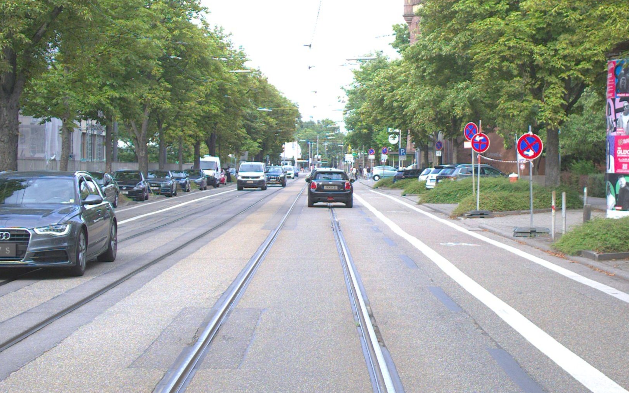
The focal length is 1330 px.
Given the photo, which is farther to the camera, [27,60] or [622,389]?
[27,60]

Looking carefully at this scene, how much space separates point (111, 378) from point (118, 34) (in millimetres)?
38831

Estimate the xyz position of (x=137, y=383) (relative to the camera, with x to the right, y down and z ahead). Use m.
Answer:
(-1.23, 1.29, 9.26)

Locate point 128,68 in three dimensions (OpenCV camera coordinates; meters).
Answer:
(-6.85, -4.68, 48.99)

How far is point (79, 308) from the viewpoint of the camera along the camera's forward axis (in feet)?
46.5

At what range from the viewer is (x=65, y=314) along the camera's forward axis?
44.6 feet

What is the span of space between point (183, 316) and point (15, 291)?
3.51 metres

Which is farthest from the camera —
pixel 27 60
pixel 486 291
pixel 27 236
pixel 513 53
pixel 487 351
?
pixel 513 53

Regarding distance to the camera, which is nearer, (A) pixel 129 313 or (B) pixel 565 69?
(A) pixel 129 313

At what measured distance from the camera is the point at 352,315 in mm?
13596

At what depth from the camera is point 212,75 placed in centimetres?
7833

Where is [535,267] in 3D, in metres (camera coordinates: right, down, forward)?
(3.52, 1.12, 21.21)

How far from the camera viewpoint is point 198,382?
936 centimetres

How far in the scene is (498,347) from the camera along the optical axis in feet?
37.5

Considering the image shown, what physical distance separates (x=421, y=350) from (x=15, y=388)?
353 cm

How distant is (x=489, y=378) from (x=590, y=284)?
876cm

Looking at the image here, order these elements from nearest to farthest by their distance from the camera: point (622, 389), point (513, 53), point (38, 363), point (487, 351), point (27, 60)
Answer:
1. point (622, 389)
2. point (38, 363)
3. point (487, 351)
4. point (27, 60)
5. point (513, 53)

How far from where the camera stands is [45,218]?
18107 mm

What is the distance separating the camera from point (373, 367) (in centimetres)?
1019

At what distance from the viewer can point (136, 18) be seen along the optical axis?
48307mm

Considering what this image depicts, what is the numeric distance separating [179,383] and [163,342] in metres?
2.06

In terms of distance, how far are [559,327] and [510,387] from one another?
12.4 ft

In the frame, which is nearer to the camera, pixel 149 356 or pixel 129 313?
pixel 149 356
